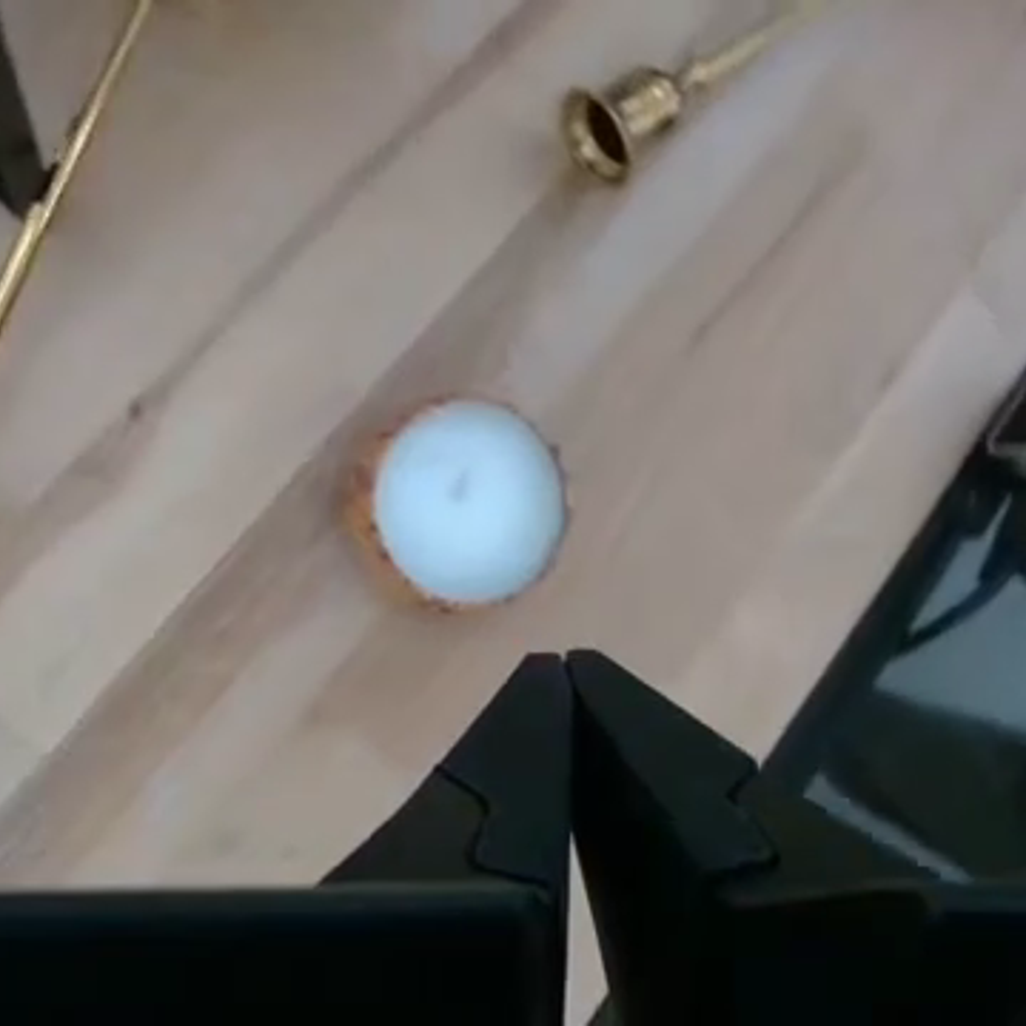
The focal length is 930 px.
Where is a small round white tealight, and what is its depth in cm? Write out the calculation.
Pixel: (457, 503)
Opposite edges: (393, 428), (533, 583)
Size in the image = sqrt((533 - 393)^2 + (583 - 428)^2) = 209 px
Real size ≈ 5.8 cm
Distance from the camera = focal length * real size / size in the image = 930 * 5.8 / 209 = 25.8 cm
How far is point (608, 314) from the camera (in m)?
0.304
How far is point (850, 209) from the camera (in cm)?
33.7
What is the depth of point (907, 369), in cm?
34.4
